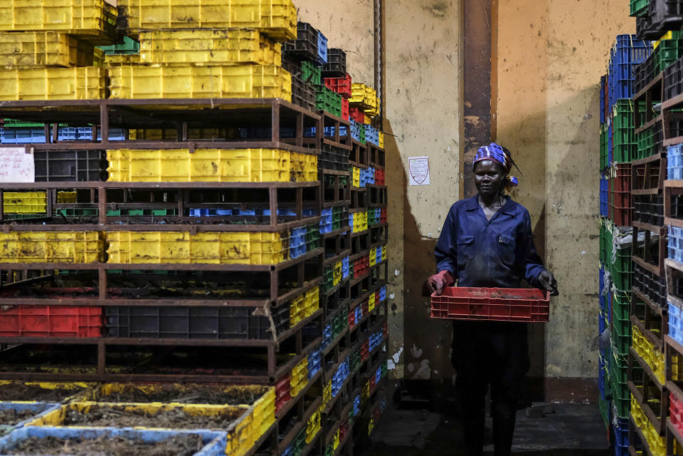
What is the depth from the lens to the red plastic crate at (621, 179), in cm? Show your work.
Edge pixels: (621, 162), (621, 192)
Real size across the line of sight ≈ 25.4 cm
Apparent size = 192 - 162 = 30 px
Focal length ≈ 710 px
Distance = focal length · real size / apparent size = 710 · 25.4 / 30 = 601.1 cm
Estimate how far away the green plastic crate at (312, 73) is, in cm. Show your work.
Edge pixels: (311, 62), (311, 84)
Real size across the line of sight ≈ 21.8 cm
Apparent size = 84 - 62 = 22 px
Distance = focal length · real size / apparent size = 710 · 21.8 / 22 = 703.5 cm
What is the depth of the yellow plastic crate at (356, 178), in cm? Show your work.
Edge pixels: (356, 166), (356, 187)
Real size across the line of sight ≈ 22.7 cm
Apparent size = 187 - 166 = 21 px
Distance = focal length · real size / apparent size = 710 · 22.7 / 21 = 767.5 cm
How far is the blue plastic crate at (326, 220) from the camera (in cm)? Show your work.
Edge pixels: (326, 208), (326, 233)
Real size across the line of sight ≈ 21.3 cm
Apparent size = 233 - 208 = 25 px
Distance = focal length · real size / apparent size = 710 · 21.3 / 25 = 604.9 cm
